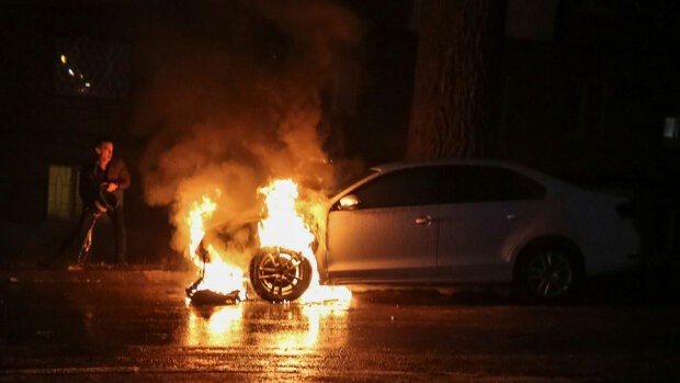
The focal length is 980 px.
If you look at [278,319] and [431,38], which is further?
[431,38]

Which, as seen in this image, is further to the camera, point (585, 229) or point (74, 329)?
point (585, 229)

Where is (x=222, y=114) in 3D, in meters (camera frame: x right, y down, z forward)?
(-1.79, -1.17, 14.84)

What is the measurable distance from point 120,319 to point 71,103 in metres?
9.64

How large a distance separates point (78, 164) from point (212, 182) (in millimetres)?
6344

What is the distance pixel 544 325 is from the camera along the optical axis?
9.25 meters

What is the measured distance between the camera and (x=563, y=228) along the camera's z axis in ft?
34.8

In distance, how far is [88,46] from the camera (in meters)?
18.0

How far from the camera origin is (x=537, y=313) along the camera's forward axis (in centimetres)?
997

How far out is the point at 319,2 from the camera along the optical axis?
49.3ft

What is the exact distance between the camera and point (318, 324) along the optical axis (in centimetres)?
920

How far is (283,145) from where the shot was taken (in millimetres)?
12406

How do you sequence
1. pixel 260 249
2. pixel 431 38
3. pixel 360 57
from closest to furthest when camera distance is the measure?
1. pixel 260 249
2. pixel 431 38
3. pixel 360 57

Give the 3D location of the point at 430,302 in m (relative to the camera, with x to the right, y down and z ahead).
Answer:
(1.00, 1.22, 10.79)

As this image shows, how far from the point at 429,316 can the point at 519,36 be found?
38.9ft

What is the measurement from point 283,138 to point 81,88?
23.1 ft

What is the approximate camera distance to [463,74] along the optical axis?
505 inches

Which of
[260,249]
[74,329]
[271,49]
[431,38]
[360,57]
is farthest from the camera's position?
[360,57]

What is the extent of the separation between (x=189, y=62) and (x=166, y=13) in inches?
69.7

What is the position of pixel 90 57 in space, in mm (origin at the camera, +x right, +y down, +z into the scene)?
(-4613, -2474, 18047)

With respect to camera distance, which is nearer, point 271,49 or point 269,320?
point 269,320

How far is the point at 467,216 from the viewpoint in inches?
415

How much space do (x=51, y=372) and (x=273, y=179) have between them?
465 cm
